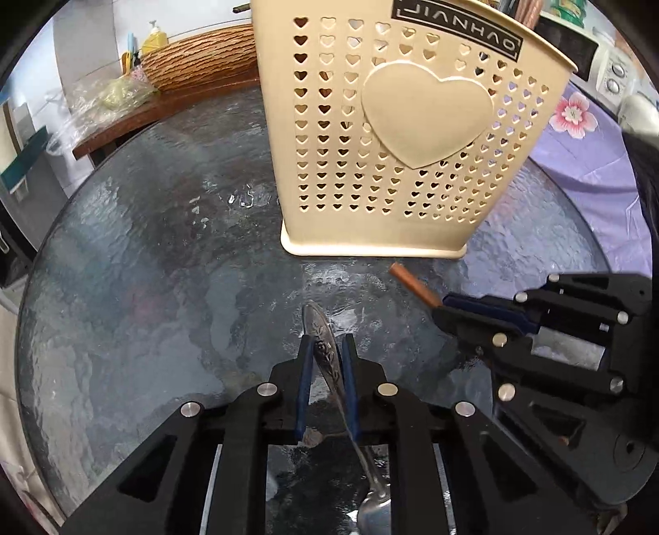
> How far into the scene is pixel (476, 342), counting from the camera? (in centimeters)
Looks like 10.0 cm.
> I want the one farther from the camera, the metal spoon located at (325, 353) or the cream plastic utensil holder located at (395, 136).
I think the metal spoon.
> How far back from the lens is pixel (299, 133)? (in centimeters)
It's 9.0 cm away.
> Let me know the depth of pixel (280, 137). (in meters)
Maybe 0.091 m.
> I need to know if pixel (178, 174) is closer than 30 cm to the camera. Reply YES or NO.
YES
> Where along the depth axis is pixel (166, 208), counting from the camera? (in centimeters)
It's roughly 18.4 cm from the lens.
